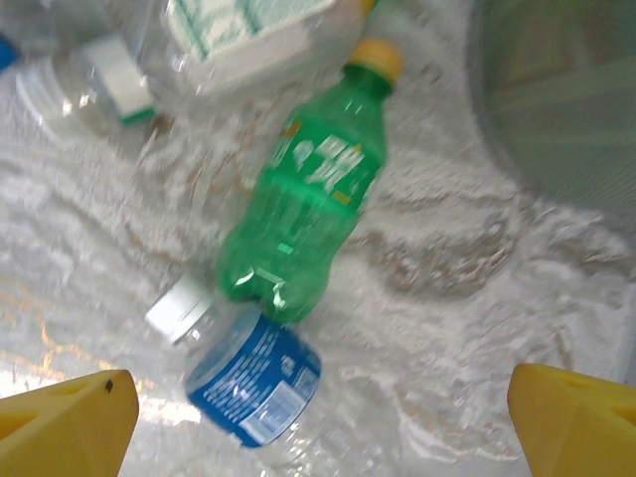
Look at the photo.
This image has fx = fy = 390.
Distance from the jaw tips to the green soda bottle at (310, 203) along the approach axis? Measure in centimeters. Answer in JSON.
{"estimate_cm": 11.2}
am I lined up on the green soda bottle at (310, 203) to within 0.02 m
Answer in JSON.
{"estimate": true}
